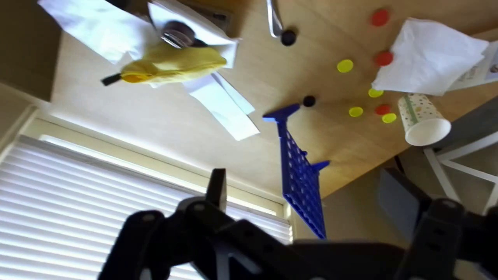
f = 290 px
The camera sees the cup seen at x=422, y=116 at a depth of 61.2 centimetres.
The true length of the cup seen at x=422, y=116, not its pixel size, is 11.7 centimetres.
